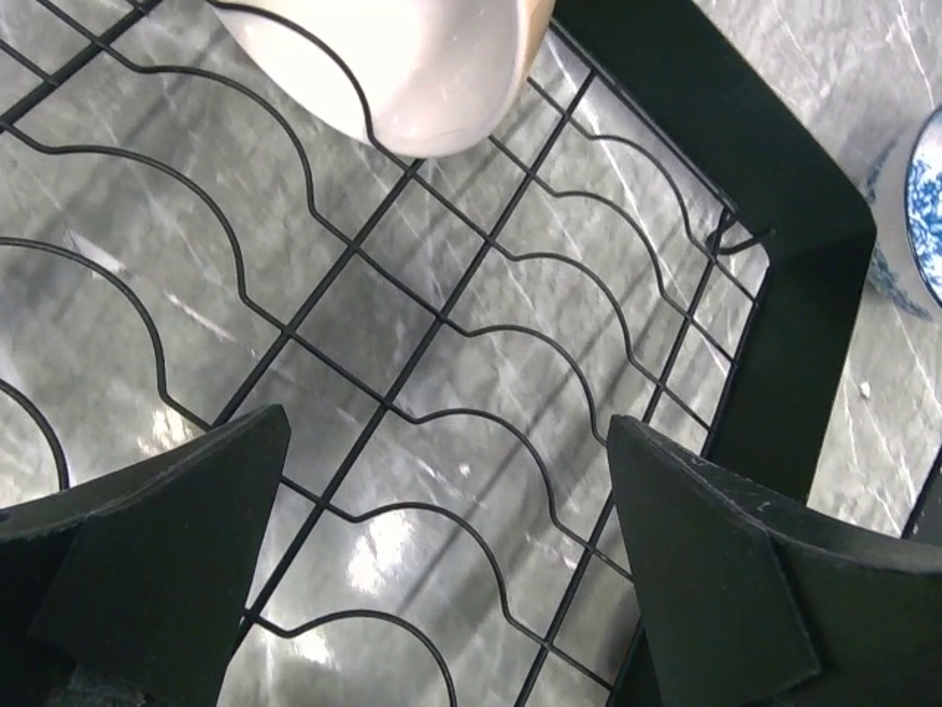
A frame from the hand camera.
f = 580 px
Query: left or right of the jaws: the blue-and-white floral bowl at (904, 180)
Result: right
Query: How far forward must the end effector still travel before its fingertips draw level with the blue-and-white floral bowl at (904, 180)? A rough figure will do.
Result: 6 inches
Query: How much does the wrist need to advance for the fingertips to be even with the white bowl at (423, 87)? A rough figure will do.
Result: 5 inches
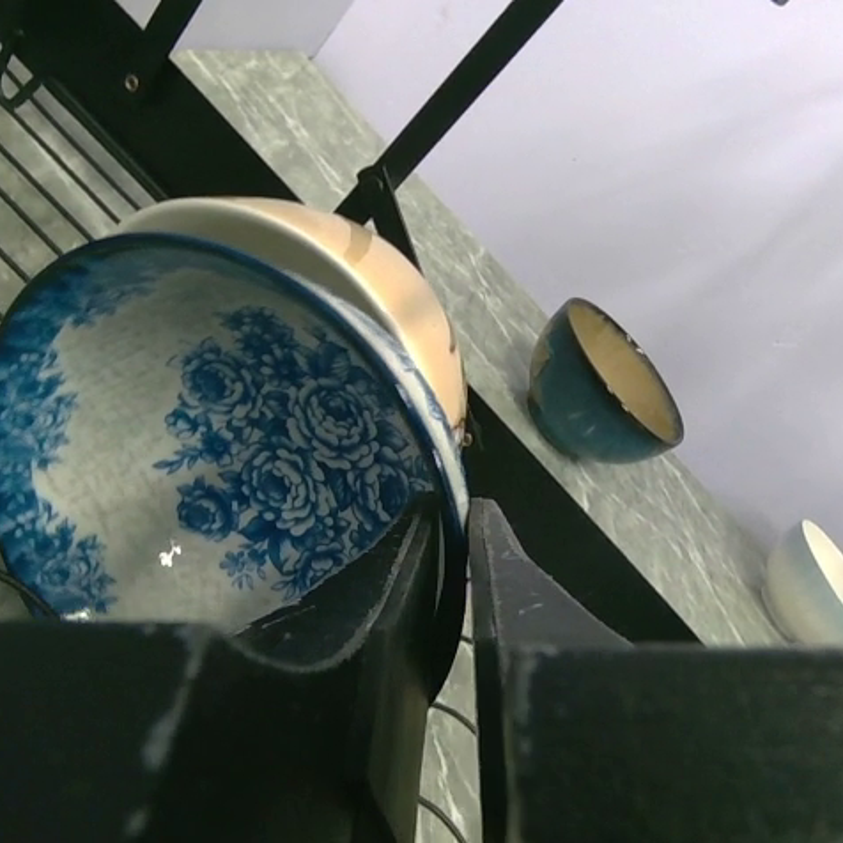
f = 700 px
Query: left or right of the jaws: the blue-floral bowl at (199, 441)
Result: left
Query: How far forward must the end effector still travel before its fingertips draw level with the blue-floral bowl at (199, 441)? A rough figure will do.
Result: 1 inch
